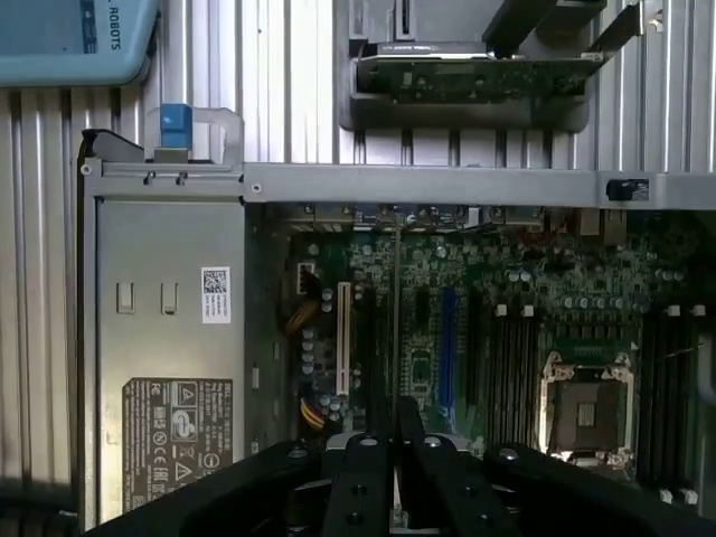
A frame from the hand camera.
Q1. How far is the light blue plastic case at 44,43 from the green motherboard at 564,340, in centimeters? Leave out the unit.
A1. 45.7

